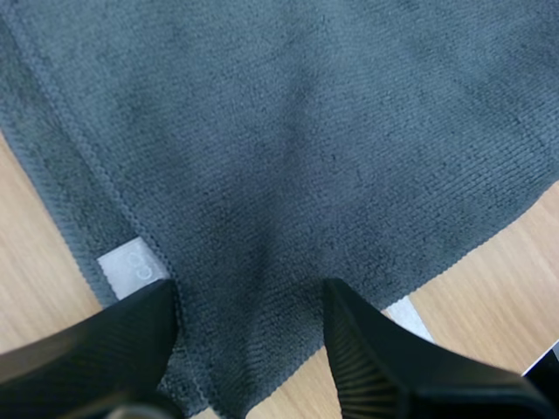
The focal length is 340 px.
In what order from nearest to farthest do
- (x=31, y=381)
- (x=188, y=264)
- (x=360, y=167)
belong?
(x=31, y=381)
(x=188, y=264)
(x=360, y=167)

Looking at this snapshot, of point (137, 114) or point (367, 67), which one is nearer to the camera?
point (137, 114)

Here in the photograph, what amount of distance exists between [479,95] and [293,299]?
120 mm

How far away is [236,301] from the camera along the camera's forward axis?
11.6 cm

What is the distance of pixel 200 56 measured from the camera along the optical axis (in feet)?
0.412

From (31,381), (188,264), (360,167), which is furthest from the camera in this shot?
(360,167)

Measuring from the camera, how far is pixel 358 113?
0.137m

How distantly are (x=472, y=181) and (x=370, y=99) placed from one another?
5.4 centimetres

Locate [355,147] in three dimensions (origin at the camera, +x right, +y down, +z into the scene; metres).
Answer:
(0.028, -0.023, 0.134)

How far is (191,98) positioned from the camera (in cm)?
12.3

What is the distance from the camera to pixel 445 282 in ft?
0.508

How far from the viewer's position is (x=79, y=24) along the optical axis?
116 mm

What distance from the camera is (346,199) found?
13.0cm

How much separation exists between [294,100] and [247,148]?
27 mm

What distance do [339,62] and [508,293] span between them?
0.445ft

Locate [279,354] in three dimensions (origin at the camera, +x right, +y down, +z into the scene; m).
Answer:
(-0.002, 0.052, 0.118)

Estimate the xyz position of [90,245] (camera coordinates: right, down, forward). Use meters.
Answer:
(-0.063, 0.013, 0.111)

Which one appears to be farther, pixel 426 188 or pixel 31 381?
pixel 426 188

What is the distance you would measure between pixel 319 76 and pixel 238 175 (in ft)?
0.171

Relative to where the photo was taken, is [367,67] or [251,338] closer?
[251,338]

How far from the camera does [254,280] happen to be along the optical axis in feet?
0.390

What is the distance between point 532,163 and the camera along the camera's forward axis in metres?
0.145
